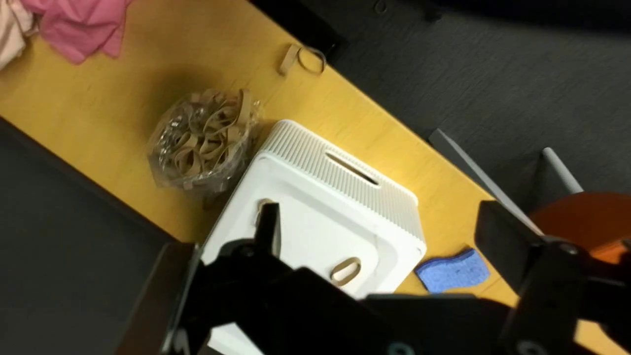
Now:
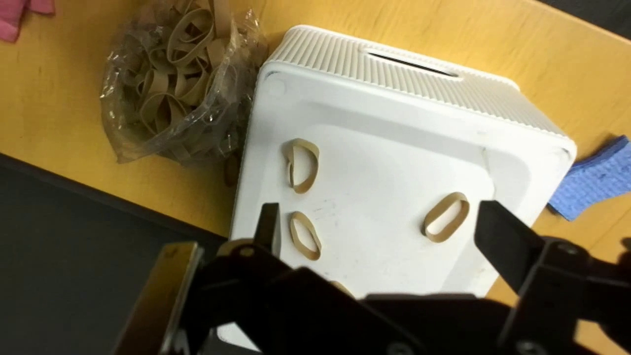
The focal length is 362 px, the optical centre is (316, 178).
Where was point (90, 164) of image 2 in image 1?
[99, 164]
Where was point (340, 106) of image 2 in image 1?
[299, 188]
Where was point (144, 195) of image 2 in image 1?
[134, 199]
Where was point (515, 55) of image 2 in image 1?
[419, 179]
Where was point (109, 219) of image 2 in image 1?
[96, 209]
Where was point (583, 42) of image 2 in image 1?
[459, 183]
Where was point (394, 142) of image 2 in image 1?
[325, 217]
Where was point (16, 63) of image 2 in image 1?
[72, 78]
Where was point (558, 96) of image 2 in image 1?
[440, 211]
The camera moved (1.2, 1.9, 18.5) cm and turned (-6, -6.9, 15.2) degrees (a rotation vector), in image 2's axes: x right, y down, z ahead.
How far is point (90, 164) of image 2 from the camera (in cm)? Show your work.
In image 1: (99, 164)
Lens distortion: small
Corrected for the turn = (99, 164) rotated by (6, 6.9, -15.2) degrees = (153, 177)
Shift in x = 153 - 90 = 63 px
Pixels from centre = 153 - 316 = -163 px
Depth = (focal length * move right - pixels from centre * move ahead) / shift = (362 * 1.2 - (-163) * 18.5) / 63 = (434.4 - (-3015.5)) / 63 = 3449.9 / 63 = 54.8 cm
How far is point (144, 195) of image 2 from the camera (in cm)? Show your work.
In image 1: (134, 199)
Lens distortion: small
Corrected for the turn = (134, 199) rotated by (6, 6.9, -15.2) degrees = (192, 200)
Shift in x = 192 - 144 = 48 px
Pixels from centre = 192 - 316 = -124 px
Depth = (focal length * move right - pixels from centre * move ahead) / shift = (362 * 1.2 - (-124) * 18.5) / 48 = (434.4 - (-2294)) / 48 = 2728.4 / 48 = 56.8 cm
